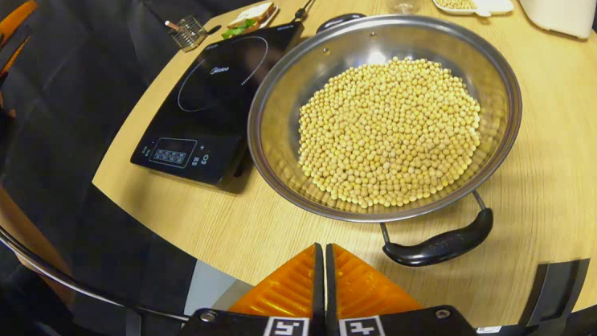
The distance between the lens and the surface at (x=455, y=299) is 16.5 centimetres.
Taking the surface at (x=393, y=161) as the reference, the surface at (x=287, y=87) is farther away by 6.5 centimetres.
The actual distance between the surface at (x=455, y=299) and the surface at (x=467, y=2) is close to 48.2 centimetres.
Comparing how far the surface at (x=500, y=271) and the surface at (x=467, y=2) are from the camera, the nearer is the surface at (x=500, y=271).
